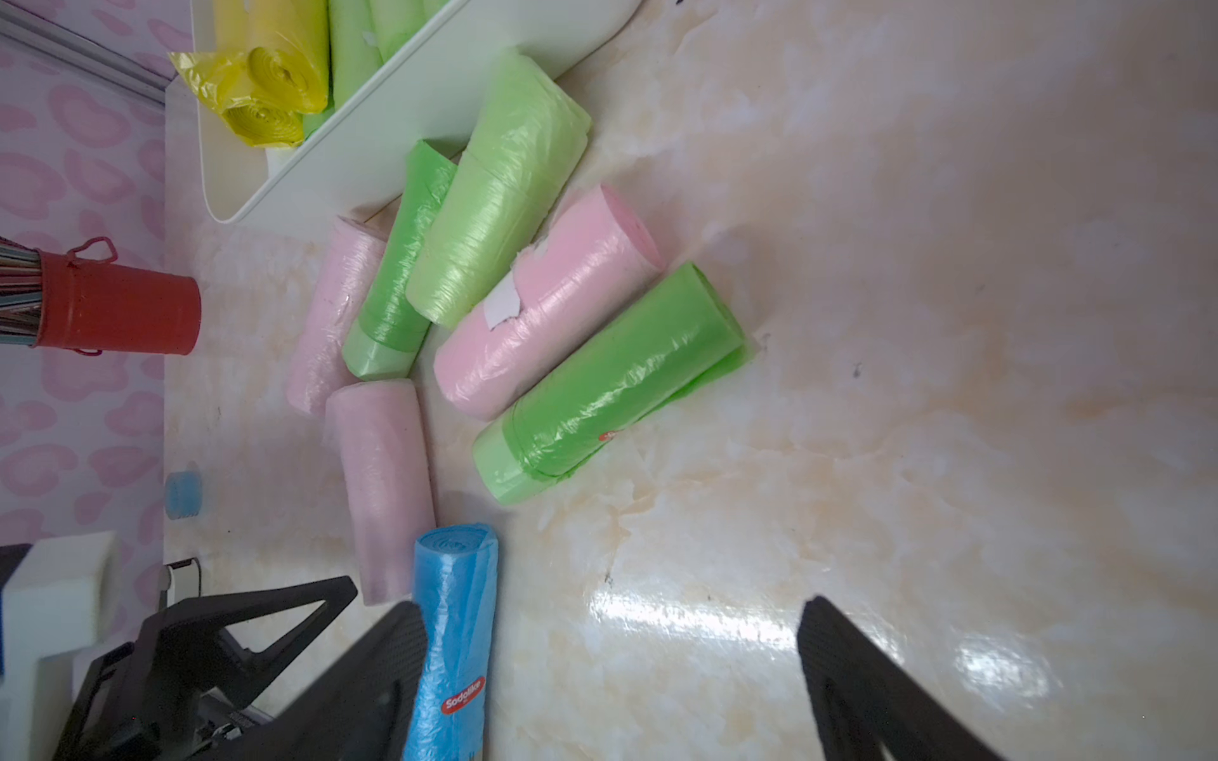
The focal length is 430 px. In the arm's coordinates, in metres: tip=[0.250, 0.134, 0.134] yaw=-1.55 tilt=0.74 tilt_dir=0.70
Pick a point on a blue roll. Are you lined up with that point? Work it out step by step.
Blue roll: at (458, 550)
Going straight down, the gripper lands at: (737, 518)
Gap right in the picture ≈ -0.153 m
Gap up in the picture ≈ -0.029 m
Picture right, in the arm's axes = (cos(yaw), sin(yaw)) = (cos(-1.55), sin(-1.55)) = (0.021, -1.000)
Picture up, in the arm's axes = (-sin(yaw), cos(yaw)) = (1.000, 0.021)
Move = gap right × picture right + gap up × picture up = -0.153 × (0.021, -1.000) + (-0.029) × (1.000, 0.021) = (-0.032, 0.152) m
New position = tip + move = (0.250, 0.134) + (-0.032, 0.152) = (0.218, 0.286) m
Length of the move = √((-0.032)² + 0.152²) = 0.155 m
Lined up (within 0.02 m)? 0.155 ≥ 0.02, so no
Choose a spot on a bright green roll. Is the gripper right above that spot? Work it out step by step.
Bright green roll: at (387, 334)
Going straight down, the gripper lands at: (737, 518)
Gap right in the picture ≈ -0.216 m
Gap up in the picture ≈ 0.096 m
Picture right, in the arm's axes = (cos(yaw), sin(yaw)) = (cos(-1.55), sin(-1.55)) = (0.021, -1.000)
Picture up, in the arm's axes = (-sin(yaw), cos(yaw)) = (1.000, 0.021)
Move = gap right × picture right + gap up × picture up = -0.216 × (0.021, -1.000) + 0.096 × (1.000, 0.021) = (0.091, 0.218) m
New position = tip + move = (0.250, 0.134) + (0.091, 0.218) = (0.341, 0.352) m
Length of the move = √(0.091² + 0.218²) = 0.236 m
Lined up (within 0.02 m)? 0.236 ≥ 0.02, so no
